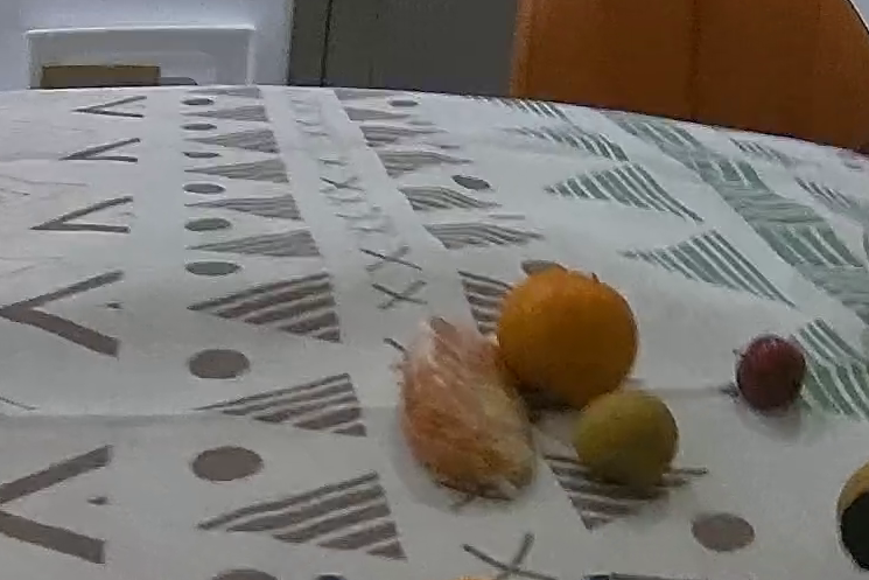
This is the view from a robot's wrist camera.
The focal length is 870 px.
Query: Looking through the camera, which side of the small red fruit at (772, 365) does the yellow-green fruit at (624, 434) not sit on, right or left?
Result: right
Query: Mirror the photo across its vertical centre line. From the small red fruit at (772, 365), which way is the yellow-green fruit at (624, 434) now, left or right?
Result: right
